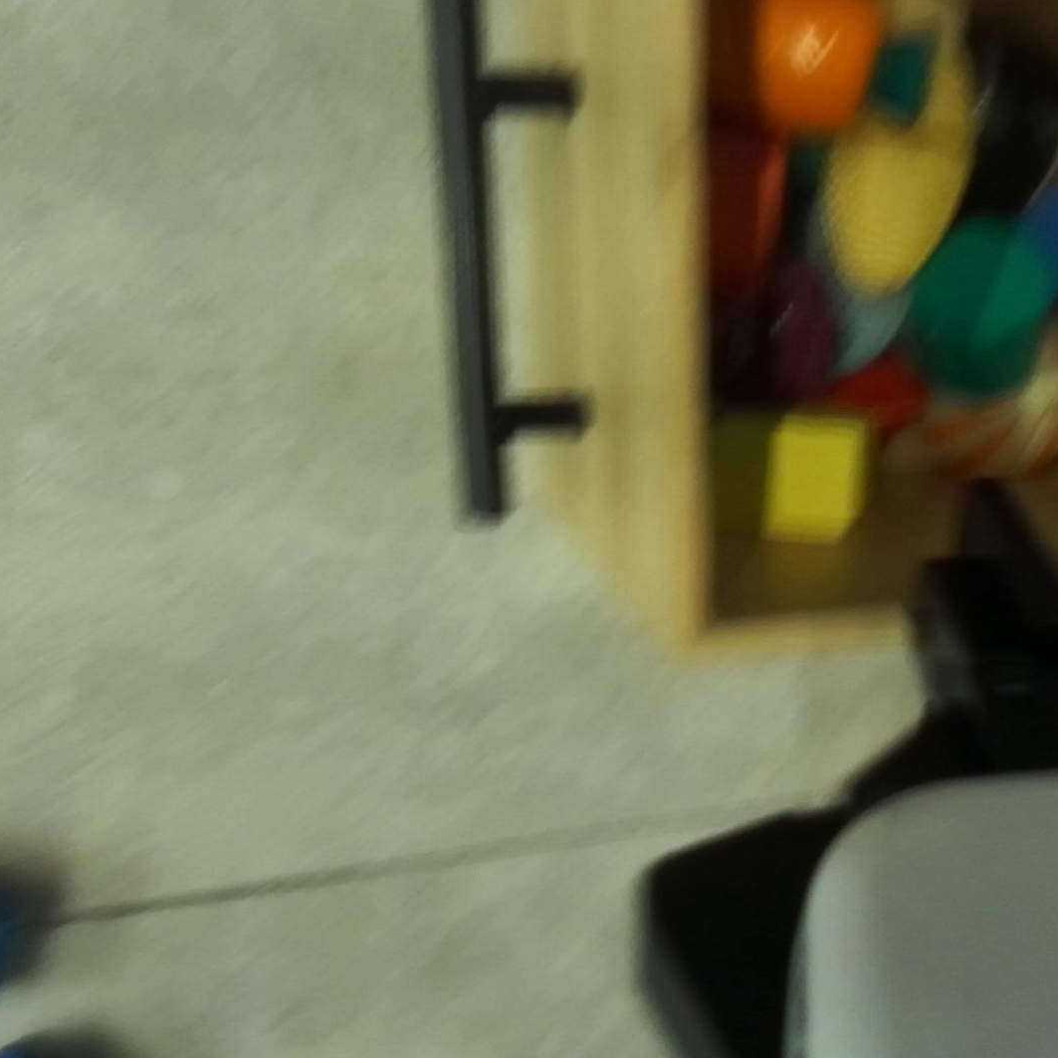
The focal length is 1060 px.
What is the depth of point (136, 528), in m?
0.303
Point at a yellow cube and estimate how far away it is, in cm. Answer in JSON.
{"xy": [812, 474], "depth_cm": 28.1}
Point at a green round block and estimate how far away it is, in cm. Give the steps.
Location: (978, 304)
Edges: (962, 397), (996, 216)
Size in pixels = √((996 − 962)² + (397 − 216)²) = 184 px
Real size ≈ 5.1 cm
Depth = focal length × real size / size in pixels = 1060 × 5.1 / 184 = 29.4 cm
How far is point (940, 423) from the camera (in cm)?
32.8
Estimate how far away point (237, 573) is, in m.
0.316
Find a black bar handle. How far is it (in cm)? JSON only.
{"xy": [471, 269], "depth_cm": 24.2}
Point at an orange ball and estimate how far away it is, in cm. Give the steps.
Location: (812, 51)
Edges: (752, 58), (874, 58)
Size in pixels = 874 − 752 = 122 px
Real size ≈ 2.8 cm
Depth = focal length × real size / size in pixels = 1060 × 2.8 / 122 = 24.3 cm
